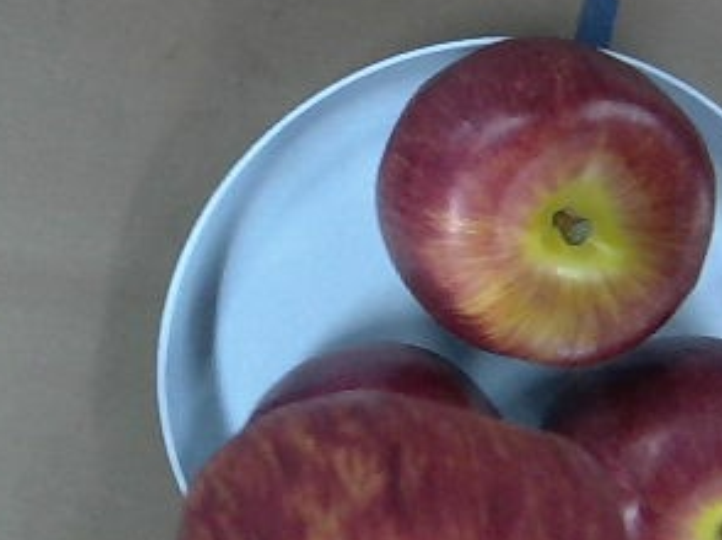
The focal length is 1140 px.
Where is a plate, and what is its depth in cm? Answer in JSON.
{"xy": [286, 276], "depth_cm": 31.6}
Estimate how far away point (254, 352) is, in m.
0.32
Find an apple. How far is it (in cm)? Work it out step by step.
Location: (546, 177)
Edges: (386, 147), (705, 253)
Size in the image = sqrt((705 - 386)^2 + (253 - 147)^2) = 336 px
Actual size: about 7.5 cm
Distance = focal length * actual size / size in the image = 1140 * 7.5 / 336 = 25.4 cm
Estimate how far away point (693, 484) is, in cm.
25.8
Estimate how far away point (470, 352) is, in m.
0.31
